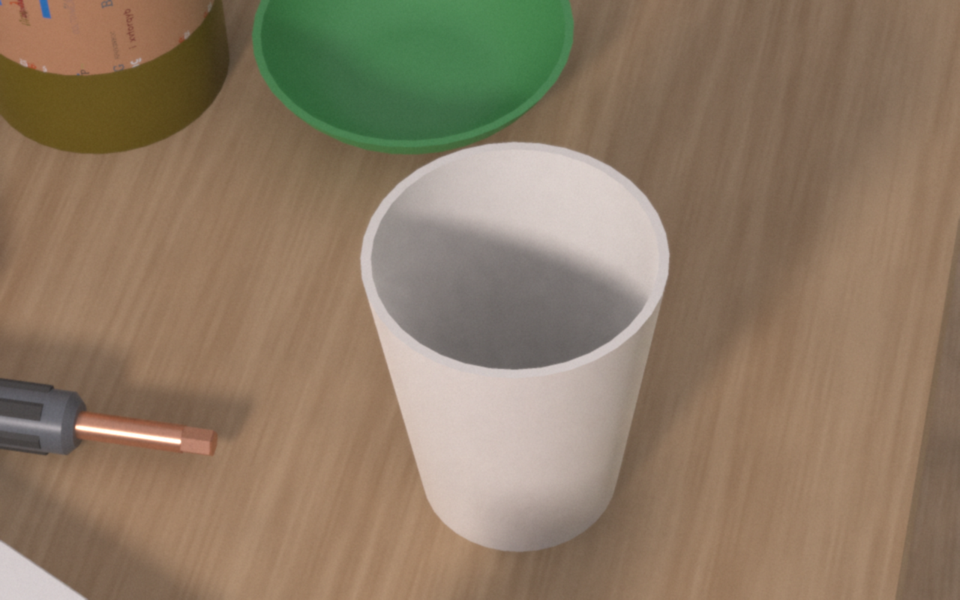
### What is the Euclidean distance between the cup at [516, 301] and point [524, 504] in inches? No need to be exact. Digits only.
3

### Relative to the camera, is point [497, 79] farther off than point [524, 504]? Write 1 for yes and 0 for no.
1

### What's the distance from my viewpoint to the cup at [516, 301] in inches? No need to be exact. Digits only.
33

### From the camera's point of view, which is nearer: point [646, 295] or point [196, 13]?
point [646, 295]

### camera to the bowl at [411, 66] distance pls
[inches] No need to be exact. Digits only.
38

